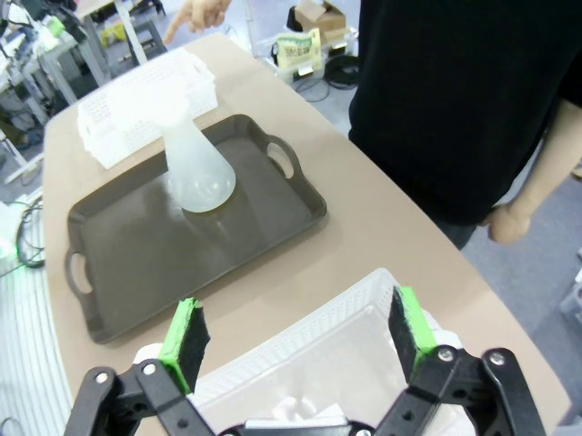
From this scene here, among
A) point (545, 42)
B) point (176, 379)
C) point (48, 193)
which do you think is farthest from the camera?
point (48, 193)

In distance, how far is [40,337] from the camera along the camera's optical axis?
1.808 feet

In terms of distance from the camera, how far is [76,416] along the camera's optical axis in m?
0.065

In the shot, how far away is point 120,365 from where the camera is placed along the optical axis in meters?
0.382

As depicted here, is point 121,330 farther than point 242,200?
No

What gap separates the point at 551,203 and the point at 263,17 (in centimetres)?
289.9

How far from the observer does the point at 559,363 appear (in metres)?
1.001

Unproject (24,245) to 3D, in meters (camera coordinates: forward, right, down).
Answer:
(0.682, -0.731, 0.059)

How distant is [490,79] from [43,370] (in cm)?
94.1

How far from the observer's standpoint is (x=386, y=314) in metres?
0.388

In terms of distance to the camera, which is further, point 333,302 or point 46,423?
point 46,423

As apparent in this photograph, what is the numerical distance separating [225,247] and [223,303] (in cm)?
8.3

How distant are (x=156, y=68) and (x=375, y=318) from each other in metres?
0.702

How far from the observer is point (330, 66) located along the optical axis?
6.608 ft

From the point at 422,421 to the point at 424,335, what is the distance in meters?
0.039

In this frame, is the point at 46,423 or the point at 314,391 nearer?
the point at 314,391

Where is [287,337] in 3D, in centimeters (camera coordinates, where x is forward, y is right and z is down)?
(32.9, -0.5, 11.8)

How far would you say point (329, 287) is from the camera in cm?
42.1

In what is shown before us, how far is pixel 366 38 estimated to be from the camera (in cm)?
46.7

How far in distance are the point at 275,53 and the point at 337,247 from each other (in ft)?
6.291

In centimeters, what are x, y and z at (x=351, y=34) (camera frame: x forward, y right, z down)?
(204.3, 42.0, -134.9)

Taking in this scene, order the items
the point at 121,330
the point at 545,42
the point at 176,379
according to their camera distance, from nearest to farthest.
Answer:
the point at 176,379 < the point at 545,42 < the point at 121,330

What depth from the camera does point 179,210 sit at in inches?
19.98
